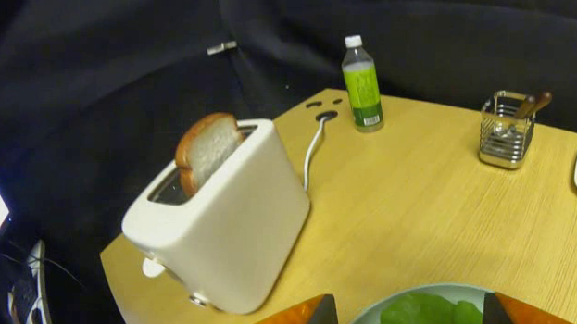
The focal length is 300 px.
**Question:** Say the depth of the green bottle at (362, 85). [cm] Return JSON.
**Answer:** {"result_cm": 53.1}

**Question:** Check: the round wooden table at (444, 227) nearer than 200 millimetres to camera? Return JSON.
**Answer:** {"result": false}

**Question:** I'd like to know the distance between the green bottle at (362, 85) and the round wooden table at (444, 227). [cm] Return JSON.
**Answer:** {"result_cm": 33.1}

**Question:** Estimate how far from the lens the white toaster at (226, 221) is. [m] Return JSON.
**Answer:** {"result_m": 0.291}

